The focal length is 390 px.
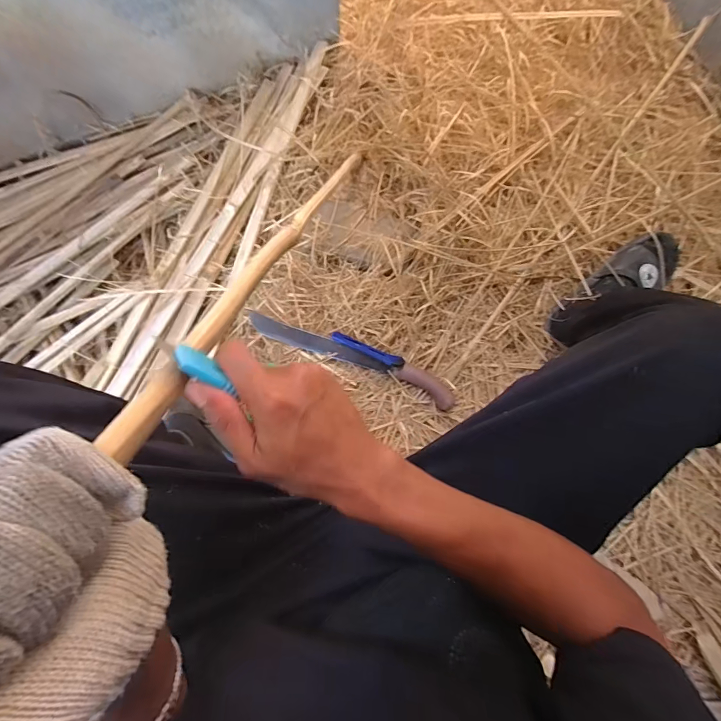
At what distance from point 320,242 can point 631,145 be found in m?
0.629

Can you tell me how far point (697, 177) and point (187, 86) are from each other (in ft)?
3.302

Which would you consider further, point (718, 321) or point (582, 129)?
point (582, 129)

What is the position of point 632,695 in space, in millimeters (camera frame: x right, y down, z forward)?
(158, 195, 227)

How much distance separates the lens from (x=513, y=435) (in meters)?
0.355

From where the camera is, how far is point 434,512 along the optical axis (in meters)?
0.263

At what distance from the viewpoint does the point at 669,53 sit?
2.683 ft

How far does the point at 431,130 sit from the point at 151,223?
0.556m

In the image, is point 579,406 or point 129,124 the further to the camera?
point 129,124

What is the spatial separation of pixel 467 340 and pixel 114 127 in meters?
0.824

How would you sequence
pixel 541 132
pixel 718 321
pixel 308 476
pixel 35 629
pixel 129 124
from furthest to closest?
pixel 129 124 → pixel 541 132 → pixel 718 321 → pixel 308 476 → pixel 35 629

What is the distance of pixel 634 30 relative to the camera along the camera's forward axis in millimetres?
829

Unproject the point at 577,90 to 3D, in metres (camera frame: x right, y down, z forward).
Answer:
(0.402, -0.502, 0.725)

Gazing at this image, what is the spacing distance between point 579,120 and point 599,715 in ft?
2.861

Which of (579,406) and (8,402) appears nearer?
(8,402)

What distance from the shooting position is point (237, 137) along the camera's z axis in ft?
2.518

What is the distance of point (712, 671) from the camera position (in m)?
0.687

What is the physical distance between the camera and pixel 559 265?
0.738 meters

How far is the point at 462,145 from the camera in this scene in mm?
698

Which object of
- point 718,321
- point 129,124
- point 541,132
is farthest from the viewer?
point 129,124

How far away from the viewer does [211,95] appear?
0.795 m

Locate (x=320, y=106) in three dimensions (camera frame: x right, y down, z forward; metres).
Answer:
(-0.080, -0.514, 0.790)

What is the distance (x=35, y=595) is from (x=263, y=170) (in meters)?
0.787
